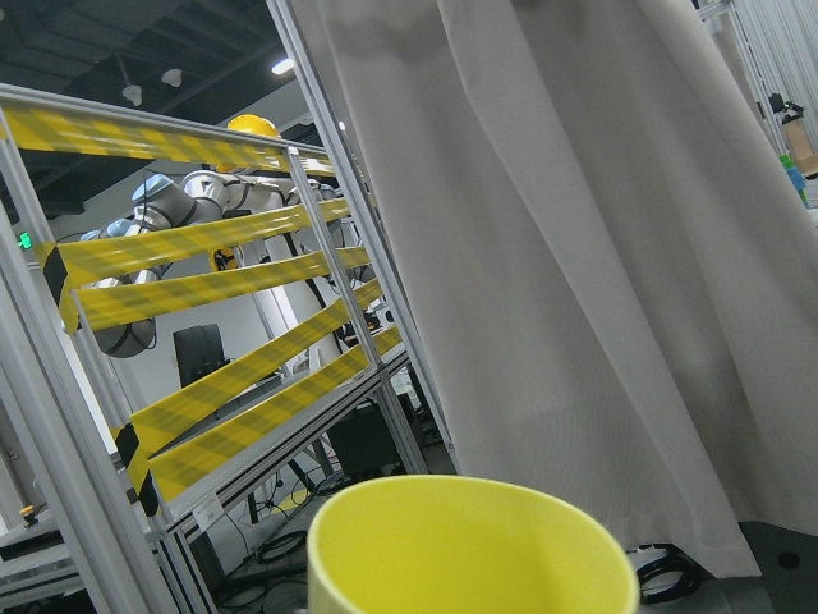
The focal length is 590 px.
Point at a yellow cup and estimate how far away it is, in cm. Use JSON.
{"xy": [410, 544], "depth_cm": 16.0}
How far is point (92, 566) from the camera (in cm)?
36.2
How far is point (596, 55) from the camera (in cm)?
75.8
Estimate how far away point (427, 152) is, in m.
0.853
